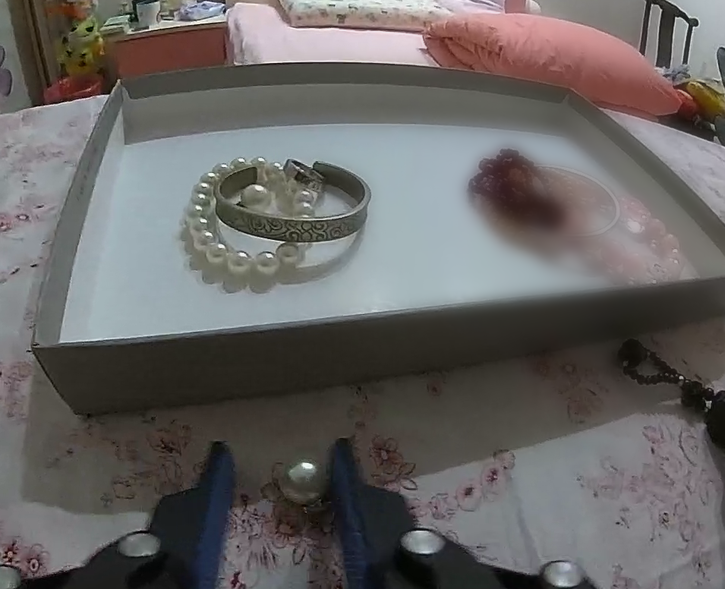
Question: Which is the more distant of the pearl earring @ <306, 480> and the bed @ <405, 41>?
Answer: the bed

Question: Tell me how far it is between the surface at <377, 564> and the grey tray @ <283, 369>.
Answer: about 65 millimetres

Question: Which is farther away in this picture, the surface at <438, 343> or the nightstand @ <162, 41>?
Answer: the nightstand @ <162, 41>

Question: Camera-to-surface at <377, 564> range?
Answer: about 72 millimetres

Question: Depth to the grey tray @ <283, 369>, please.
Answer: about 126 millimetres

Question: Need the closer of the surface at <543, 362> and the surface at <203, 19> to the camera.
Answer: the surface at <543, 362>

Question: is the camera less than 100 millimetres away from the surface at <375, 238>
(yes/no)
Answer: no

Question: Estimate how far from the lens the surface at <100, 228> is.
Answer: about 175 millimetres

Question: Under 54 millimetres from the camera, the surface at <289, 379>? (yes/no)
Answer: no

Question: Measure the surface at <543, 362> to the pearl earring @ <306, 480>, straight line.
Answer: about 98 millimetres

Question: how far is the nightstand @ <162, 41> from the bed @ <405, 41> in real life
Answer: about 910 millimetres

